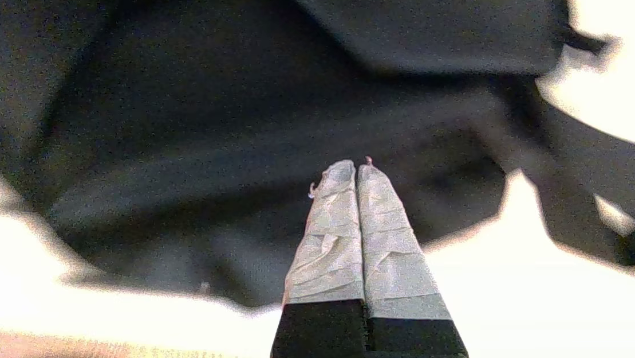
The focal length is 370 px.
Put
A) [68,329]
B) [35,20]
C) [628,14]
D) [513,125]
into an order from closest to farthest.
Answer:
[35,20]
[513,125]
[628,14]
[68,329]

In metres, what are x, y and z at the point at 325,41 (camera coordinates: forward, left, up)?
(0.218, -0.005, 0.079)

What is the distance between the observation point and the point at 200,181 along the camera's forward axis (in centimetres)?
21.4

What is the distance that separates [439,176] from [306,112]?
9.2 centimetres

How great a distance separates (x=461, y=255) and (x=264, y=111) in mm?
182

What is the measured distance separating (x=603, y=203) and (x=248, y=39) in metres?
0.256

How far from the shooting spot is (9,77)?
0.207m

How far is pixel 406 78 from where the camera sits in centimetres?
21.8

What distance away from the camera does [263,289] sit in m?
0.230

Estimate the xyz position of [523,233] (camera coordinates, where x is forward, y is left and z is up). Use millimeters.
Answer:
(286, -159, -42)

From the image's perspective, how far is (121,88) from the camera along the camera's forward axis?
212 millimetres

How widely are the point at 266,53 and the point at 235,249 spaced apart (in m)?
0.121

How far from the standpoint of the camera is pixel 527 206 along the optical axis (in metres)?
0.281

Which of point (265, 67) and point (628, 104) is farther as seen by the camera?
point (628, 104)

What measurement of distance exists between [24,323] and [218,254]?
7.57 inches

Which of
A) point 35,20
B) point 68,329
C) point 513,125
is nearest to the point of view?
point 35,20

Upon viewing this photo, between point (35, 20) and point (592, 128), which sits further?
point (592, 128)

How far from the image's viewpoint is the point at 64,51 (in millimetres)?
206

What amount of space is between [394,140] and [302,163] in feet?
0.184

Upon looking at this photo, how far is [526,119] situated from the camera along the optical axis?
243mm

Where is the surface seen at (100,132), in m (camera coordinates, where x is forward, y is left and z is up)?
(0.214, 0.125, 0.026)

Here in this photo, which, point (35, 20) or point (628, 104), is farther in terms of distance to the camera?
point (628, 104)

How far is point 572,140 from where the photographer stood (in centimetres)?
24.4
